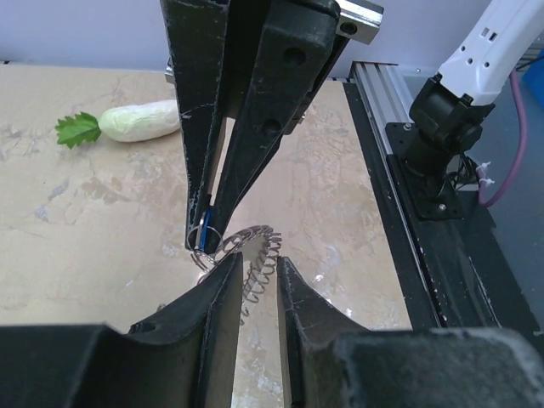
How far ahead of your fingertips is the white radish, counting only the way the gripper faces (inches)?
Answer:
Approx. 13.1 in.
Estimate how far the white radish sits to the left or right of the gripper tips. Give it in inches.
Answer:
Left 6.9 in.
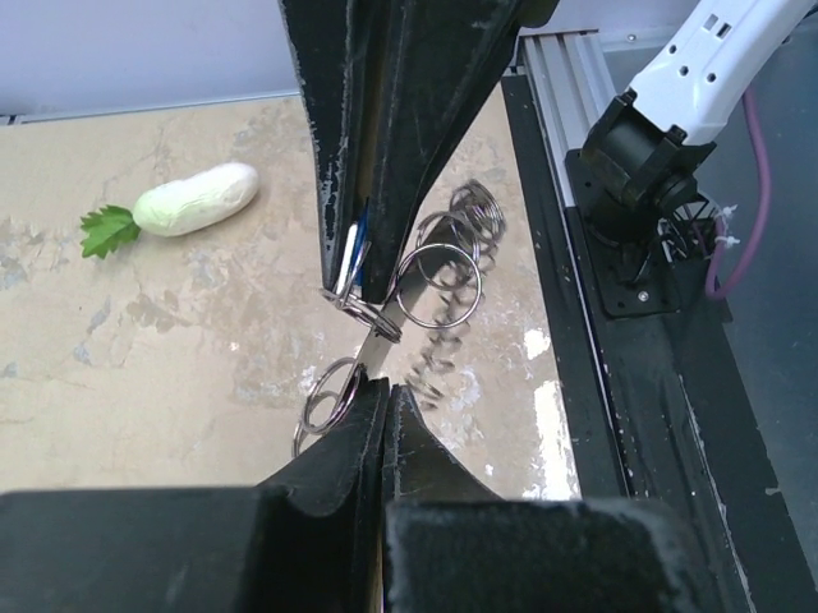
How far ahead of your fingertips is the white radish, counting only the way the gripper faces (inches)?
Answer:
Approx. 12.9 in.
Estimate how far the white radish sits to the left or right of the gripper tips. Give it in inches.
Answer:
Left 8.9 in.
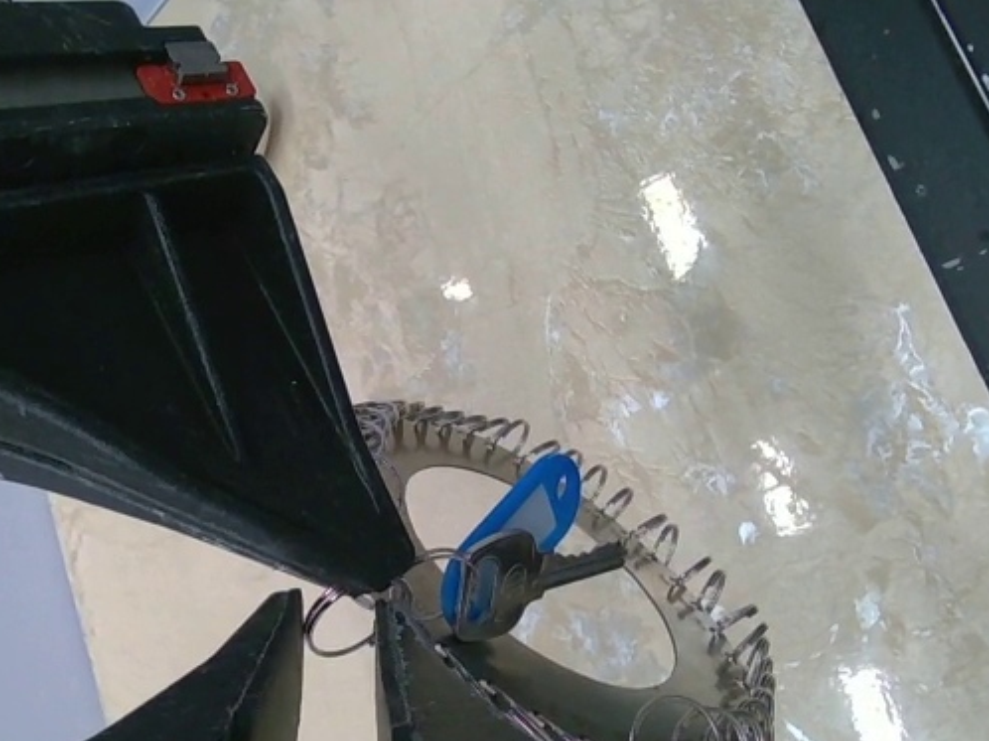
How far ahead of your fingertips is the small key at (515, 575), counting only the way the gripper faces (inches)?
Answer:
Approx. 0.4 in.
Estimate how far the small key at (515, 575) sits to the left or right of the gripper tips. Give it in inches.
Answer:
Right 1.4 in.
